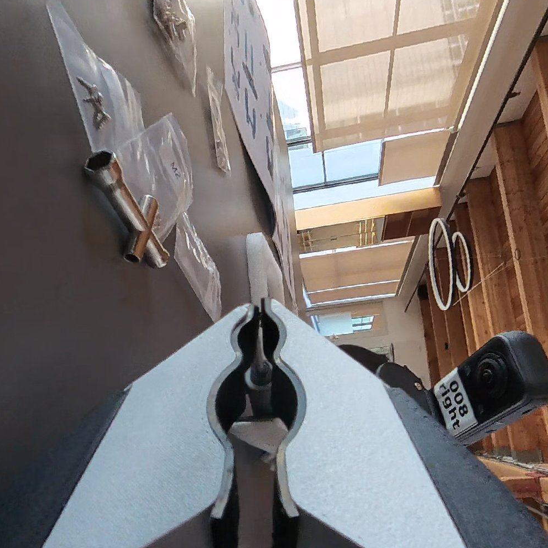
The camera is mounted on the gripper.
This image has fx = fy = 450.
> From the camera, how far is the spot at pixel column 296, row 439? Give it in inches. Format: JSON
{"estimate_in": 3.1}
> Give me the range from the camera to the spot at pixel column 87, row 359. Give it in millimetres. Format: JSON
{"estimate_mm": 120}
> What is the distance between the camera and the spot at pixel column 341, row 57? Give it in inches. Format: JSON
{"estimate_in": 182.6}
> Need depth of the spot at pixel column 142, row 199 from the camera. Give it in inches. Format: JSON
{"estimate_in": 6.5}
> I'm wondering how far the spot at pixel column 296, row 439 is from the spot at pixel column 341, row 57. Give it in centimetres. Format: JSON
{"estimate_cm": 501.9}
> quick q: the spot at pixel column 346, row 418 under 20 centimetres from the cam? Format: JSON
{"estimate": true}
